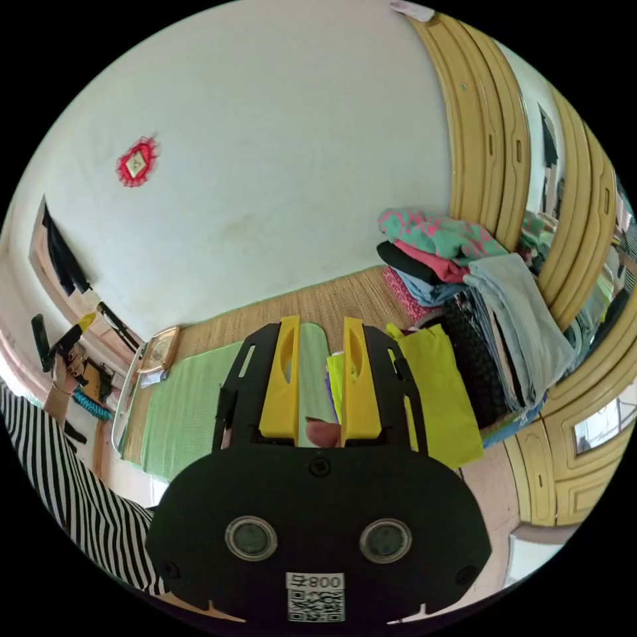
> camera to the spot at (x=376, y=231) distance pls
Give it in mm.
987 mm
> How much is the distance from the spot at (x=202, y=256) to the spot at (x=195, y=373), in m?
0.743 m
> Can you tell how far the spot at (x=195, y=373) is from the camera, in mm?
1034 mm
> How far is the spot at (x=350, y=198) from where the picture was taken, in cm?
83.5 cm
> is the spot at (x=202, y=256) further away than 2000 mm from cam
no
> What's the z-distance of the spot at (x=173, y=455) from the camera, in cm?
70.5 cm
